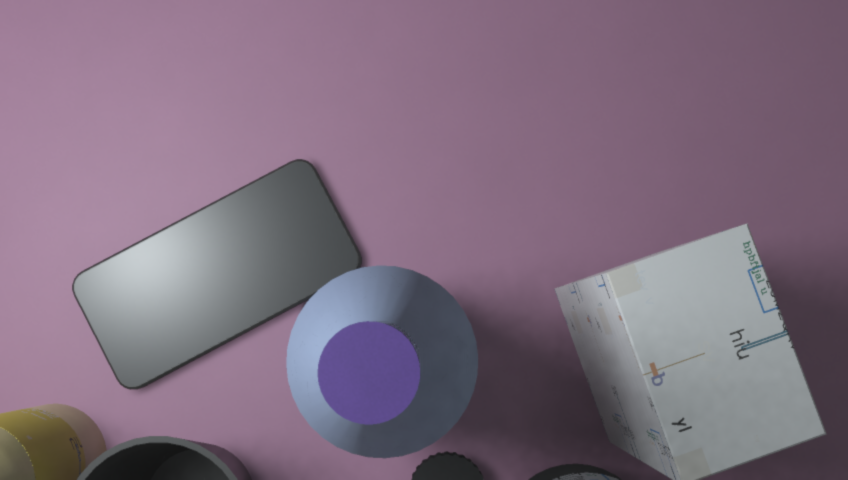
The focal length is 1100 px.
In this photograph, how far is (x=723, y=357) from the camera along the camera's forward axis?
17.63 inches

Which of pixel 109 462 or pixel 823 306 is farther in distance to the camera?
pixel 823 306

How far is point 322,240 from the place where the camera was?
24.36 inches

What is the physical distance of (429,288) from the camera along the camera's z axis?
16.93 inches

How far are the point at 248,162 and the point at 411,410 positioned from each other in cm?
27.6

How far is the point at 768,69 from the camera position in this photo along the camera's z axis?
0.64 m

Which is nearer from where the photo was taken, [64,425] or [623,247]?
[64,425]

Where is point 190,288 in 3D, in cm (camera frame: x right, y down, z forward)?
(-13.0, 2.7, 61.6)

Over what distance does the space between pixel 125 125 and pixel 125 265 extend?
8.1cm

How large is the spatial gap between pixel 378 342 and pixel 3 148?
0.39 meters

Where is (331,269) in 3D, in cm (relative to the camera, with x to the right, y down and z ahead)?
(-5.2, 1.7, 61.7)

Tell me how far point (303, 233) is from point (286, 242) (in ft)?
0.04

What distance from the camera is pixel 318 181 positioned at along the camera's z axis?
62.2 centimetres

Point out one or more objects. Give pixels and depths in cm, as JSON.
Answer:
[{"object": "phone", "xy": [215, 274], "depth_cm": 61.7}, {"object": "box", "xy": [691, 357], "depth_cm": 44.8}]

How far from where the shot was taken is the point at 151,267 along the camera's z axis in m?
0.62

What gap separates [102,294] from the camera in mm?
616

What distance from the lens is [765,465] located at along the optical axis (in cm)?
61.8
